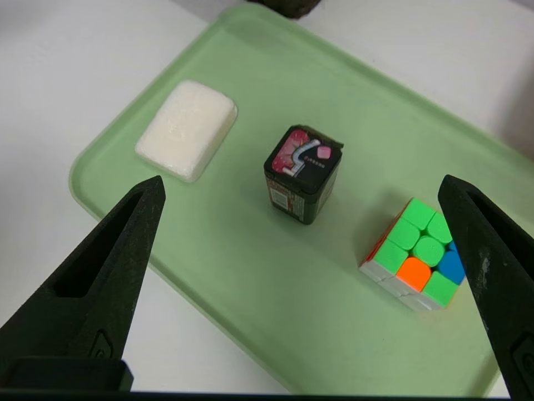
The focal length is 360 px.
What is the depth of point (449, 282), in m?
0.23
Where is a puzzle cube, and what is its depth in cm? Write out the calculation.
Location: (416, 253)
Edges: (385, 231), (459, 285)
Size in pixels = √((459 - 385)² + (285 - 231)²) = 92 px
Real size ≈ 5.8 cm
Distance = focal length · real size / size in pixels = 360 · 5.8 / 92 = 22.7 cm
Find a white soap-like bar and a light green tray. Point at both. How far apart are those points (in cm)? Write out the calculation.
White soap-like bar: at (187, 129), depth ≈ 31.6 cm
Light green tray: at (271, 312), depth ≈ 29.0 cm
Gap across the image ≈ 16.9 cm
Depth gap = 31.6 - 29.0 = 2.6 cm
Straight-line distance = √(gap across the image² + depth gap²) = √(16.9² + 2.6²) = 17.1 cm
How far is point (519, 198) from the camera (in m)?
0.30
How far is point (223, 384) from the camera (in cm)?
27.6
